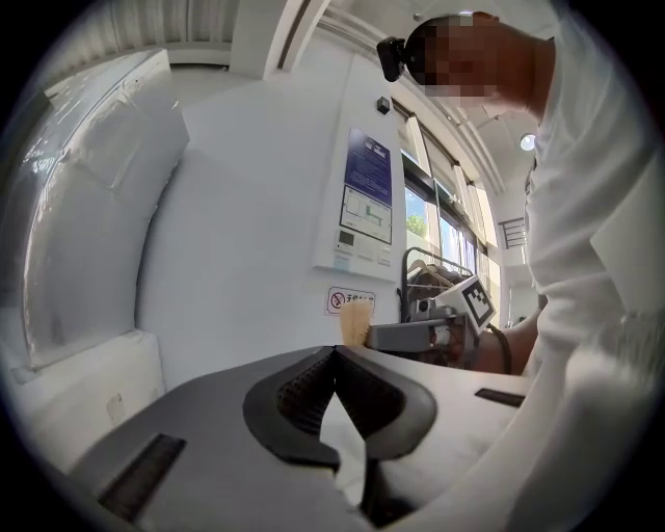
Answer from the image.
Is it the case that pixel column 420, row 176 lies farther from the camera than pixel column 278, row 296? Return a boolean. true
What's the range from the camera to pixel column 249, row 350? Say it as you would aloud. four hundred sixty-two millimetres
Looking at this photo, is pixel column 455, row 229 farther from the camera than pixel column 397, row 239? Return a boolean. true
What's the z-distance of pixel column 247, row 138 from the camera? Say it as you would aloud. five hundred seven millimetres
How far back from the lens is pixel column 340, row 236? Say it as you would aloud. six hundred twenty-four millimetres
